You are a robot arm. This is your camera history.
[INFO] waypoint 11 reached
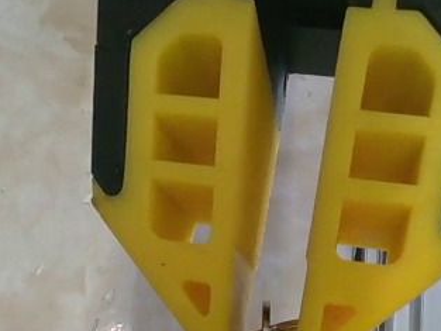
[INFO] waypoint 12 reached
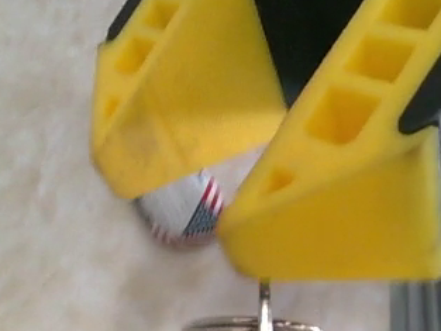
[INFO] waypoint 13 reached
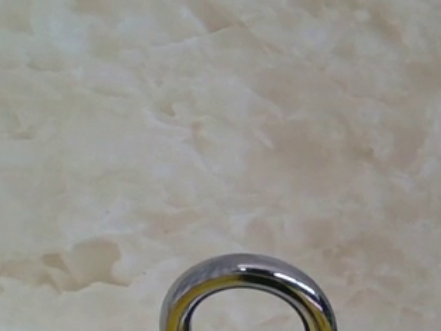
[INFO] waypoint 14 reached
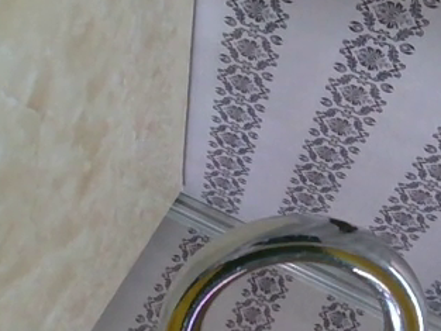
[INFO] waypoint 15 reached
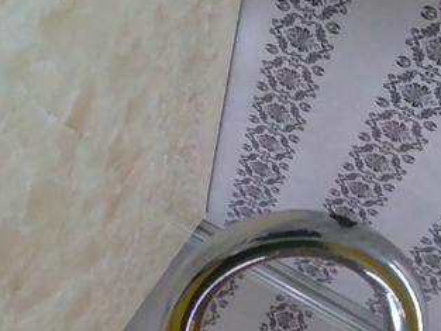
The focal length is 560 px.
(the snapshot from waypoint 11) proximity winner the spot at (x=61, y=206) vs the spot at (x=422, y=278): spot at (x=422, y=278)
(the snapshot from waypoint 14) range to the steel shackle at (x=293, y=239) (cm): 7
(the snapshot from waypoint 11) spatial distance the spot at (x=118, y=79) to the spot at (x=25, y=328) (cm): 23
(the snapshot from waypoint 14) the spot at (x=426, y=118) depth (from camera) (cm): 61
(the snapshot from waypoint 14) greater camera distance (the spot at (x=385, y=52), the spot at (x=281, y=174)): spot at (x=281, y=174)
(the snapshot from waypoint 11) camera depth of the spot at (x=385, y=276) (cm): 9
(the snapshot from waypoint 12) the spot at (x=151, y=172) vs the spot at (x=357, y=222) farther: spot at (x=151, y=172)
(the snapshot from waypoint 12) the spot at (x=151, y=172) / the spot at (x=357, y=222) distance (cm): 6
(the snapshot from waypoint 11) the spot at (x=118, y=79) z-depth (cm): 9
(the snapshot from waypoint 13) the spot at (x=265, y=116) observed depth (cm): 38
